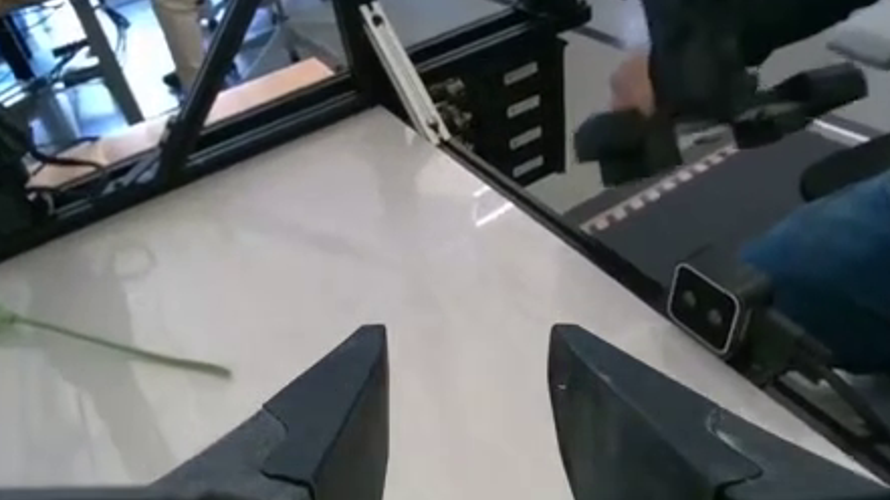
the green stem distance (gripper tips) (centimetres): 40.5
